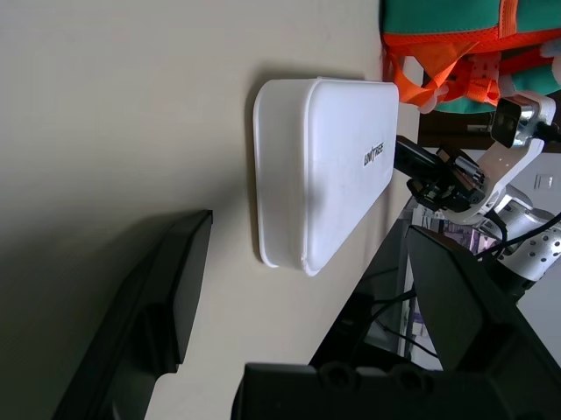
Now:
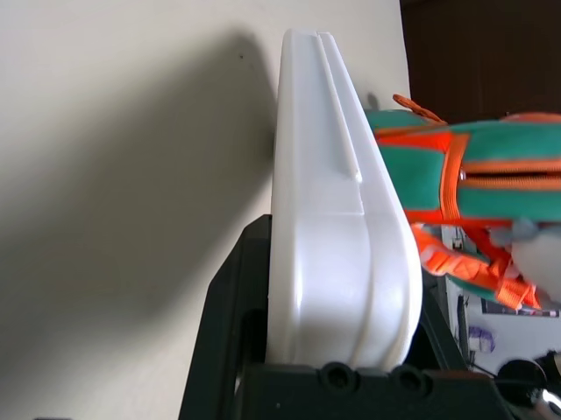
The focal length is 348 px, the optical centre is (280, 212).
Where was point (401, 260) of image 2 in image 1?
moved
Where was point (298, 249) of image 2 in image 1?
moved
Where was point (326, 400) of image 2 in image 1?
on the gripper
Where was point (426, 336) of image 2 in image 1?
on the gripper
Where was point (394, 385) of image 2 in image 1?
on the gripper
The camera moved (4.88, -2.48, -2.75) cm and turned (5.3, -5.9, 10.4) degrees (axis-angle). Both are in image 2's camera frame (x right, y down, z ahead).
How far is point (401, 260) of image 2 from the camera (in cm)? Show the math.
Same point in image 1: it moved, so can't triangulate
Depth by eye ≈ 7.3 cm
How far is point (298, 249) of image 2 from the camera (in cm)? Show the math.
Same point in image 1: it moved, so can't triangulate
Depth by eye ≈ 7.3 cm
